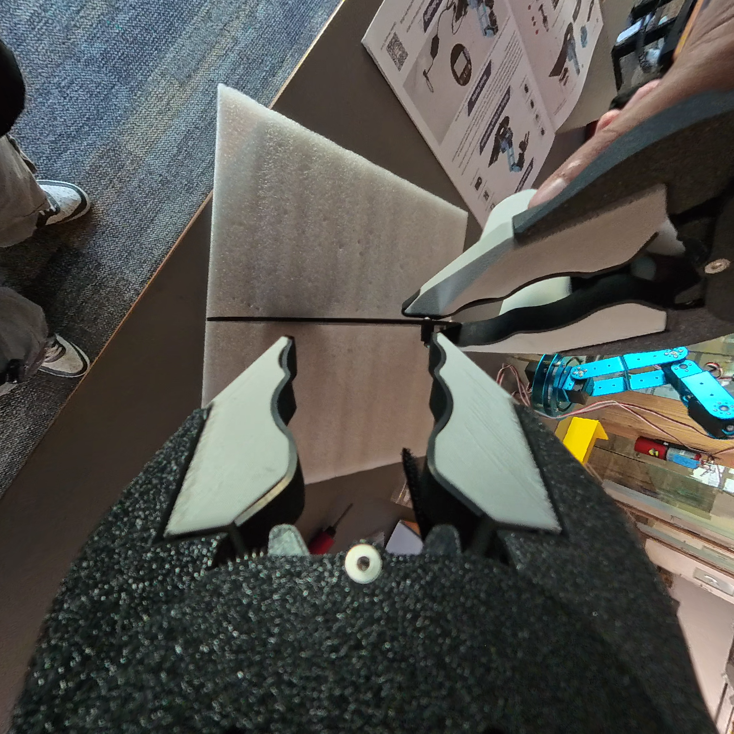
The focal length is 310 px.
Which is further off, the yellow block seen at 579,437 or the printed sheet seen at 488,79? the yellow block
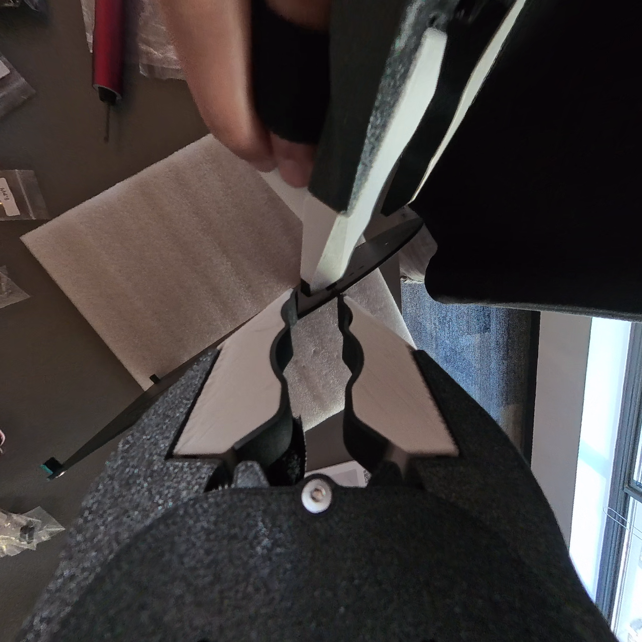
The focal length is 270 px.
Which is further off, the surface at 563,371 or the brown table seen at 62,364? the surface at 563,371
